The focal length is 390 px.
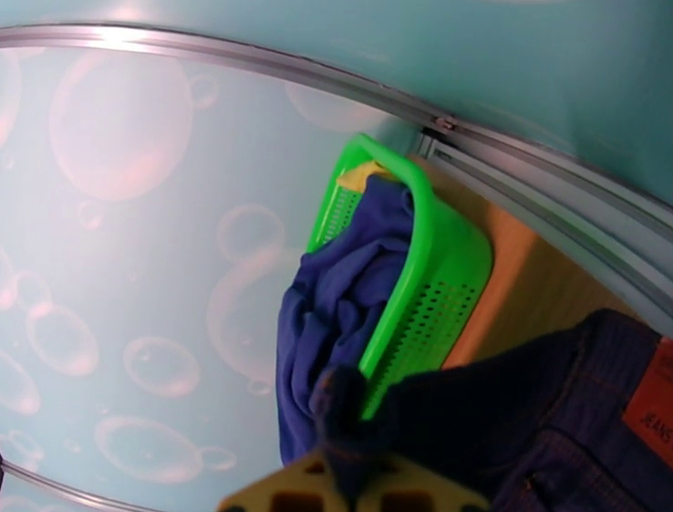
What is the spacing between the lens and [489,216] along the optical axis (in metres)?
0.32

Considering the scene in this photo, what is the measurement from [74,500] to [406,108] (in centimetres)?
137.0

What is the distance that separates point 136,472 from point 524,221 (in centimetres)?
104.5

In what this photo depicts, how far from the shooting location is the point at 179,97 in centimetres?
46.5

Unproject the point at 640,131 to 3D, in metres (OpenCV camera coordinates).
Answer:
(0.127, -0.054, 0.114)

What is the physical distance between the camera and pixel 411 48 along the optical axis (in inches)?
7.87

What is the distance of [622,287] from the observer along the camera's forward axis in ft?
0.60

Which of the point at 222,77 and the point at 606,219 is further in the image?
the point at 222,77

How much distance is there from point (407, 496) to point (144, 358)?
69.6 cm

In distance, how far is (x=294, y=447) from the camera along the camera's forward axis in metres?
0.35

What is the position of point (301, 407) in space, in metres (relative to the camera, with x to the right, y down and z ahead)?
(-0.032, 0.133, 0.321)

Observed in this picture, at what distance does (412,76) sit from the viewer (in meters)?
0.30

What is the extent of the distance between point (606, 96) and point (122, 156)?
0.57 meters

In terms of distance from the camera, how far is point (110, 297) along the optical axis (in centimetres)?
57.5

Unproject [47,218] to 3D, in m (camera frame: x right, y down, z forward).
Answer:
(-0.484, -0.068, 0.494)

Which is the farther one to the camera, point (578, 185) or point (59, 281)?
point (59, 281)

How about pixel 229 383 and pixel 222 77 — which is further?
pixel 229 383

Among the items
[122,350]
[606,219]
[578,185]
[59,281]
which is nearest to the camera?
[606,219]

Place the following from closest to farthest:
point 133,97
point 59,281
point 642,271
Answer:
point 642,271, point 133,97, point 59,281

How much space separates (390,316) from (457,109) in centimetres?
27.0

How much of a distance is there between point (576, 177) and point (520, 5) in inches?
10.13

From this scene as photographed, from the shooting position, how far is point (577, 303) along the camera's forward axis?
21.1cm

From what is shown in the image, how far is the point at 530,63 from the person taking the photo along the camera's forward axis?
12.4cm
